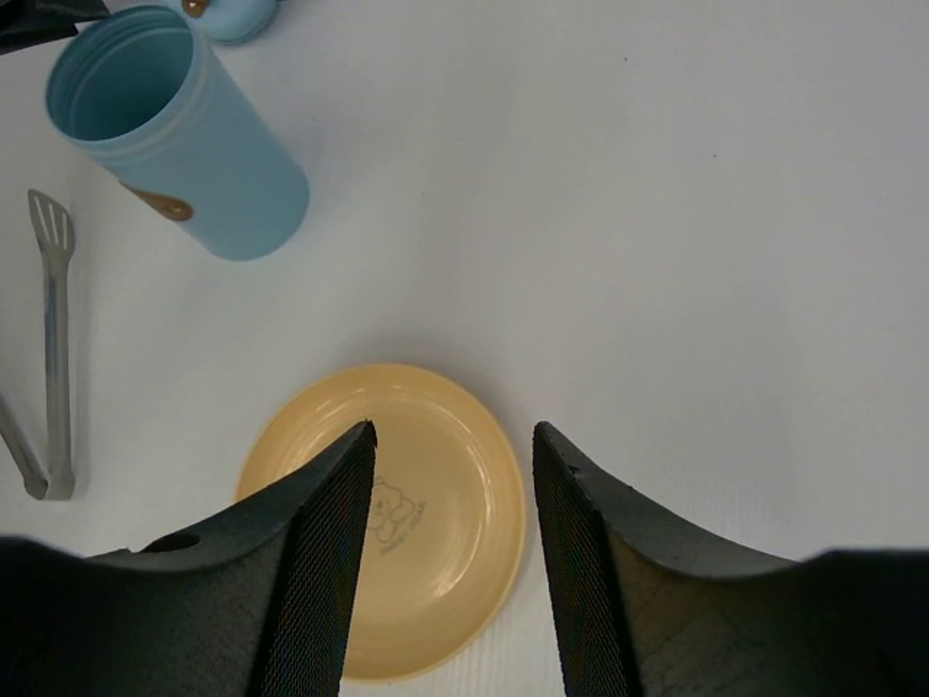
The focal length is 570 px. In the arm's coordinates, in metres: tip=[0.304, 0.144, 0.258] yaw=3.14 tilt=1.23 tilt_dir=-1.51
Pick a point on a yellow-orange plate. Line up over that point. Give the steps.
Yellow-orange plate: at (446, 519)
Spot straight below the gripper: (521, 507)
Gap right in the picture ≈ -0.051 m
Gap up in the picture ≈ -0.005 m
Picture right, in the arm's axes = (cos(yaw), sin(yaw)) = (cos(3.14), sin(3.14)) = (-1.000, 0.002)
Picture up, in the arm's axes = (-sin(yaw), cos(yaw)) = (-0.002, -1.000)
Move = gap right × picture right + gap up × picture up = -0.051 × (-1.000, 0.002) + (-0.005) × (-0.002, -1.000) = (0.051, 0.005) m
Goal = tip + move = (0.304, 0.144) + (0.051, 0.005) = (0.355, 0.149) m
Length of the move = √(0.051² + 0.005²) = 0.051 m
Lined up to begin with (within 0.02 m)? 0.051 ≥ 0.02, so no
